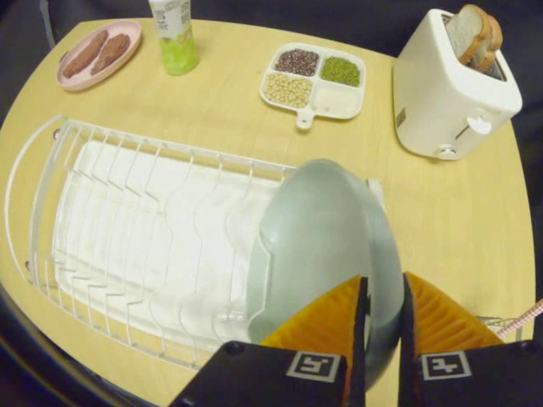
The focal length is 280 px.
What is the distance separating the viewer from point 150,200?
357 mm

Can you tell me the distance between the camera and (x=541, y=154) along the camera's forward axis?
1.773ft

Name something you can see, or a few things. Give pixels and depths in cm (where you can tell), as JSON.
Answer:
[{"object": "white wire dish rack", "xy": [108, 224]}, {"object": "white toaster", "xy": [450, 90], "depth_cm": 25.4}, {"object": "wooden table", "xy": [445, 215], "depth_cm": 36.8}, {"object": "pink plate", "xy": [99, 55]}, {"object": "pink-and-white checked handle", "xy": [530, 313], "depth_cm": 17.0}, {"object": "pale grey-green plate", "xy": [320, 232]}]

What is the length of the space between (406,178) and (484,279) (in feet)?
0.75

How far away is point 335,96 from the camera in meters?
0.42

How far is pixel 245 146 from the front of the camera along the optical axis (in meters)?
0.39

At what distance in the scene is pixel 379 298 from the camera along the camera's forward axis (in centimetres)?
10.8

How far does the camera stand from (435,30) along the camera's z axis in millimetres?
275

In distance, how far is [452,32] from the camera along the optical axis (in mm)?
263

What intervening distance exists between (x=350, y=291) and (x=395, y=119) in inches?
14.94

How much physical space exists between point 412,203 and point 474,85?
0.22m

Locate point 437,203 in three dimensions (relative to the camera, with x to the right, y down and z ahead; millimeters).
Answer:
(252, 5, 375)

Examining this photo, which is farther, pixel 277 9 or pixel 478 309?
pixel 277 9

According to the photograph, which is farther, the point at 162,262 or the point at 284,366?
the point at 162,262

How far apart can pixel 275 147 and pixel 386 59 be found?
0.35m

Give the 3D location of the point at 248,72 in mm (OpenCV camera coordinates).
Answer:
(-60, -258, 449)

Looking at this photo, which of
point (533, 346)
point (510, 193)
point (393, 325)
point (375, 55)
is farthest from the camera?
point (375, 55)

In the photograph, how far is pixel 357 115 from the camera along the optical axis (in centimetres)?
42.4
